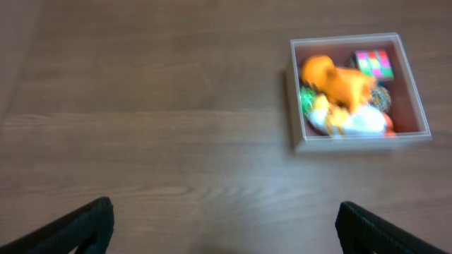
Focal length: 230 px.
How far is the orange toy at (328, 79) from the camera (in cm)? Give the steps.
Real size ~ 13.5 cm
Edges: (302, 67), (369, 98)
Size in the image = sqrt((369 - 302)**2 + (98 - 67)**2) = 74 px
Distance from the camera = focal length * real size / size in the image = 230 * 13.5 / 74 = 42.0 cm
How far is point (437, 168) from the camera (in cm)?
41.4
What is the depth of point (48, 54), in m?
0.589
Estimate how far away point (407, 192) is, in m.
0.406
